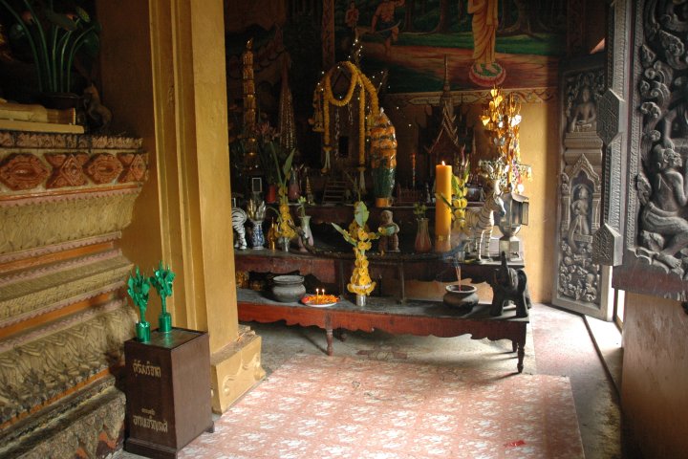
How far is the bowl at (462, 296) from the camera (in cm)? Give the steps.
Edges: (442, 296), (478, 297)
True span: about 27.2 cm
Span in pixels = sqrt((478 - 442)^2 + (297 - 296)^2) = 36 px
Focal length: about 520 px
Depth = focal length * true span / span in pixels = 520 * 27.2 / 36 = 392.9 cm
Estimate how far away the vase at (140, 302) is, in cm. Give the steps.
Edges: (138, 268), (138, 341)
True span: about 38.2 cm
Span in pixels = 341 - 268 = 73 px
Depth = focal length * true span / span in pixels = 520 * 38.2 / 73 = 272.1 cm
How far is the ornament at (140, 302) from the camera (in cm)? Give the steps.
Edges: (138, 268), (138, 341)
True span: about 38.2 cm
Span in pixels = 341 - 268 = 73 px
Depth = focal length * true span / span in pixels = 520 * 38.2 / 73 = 272.1 cm
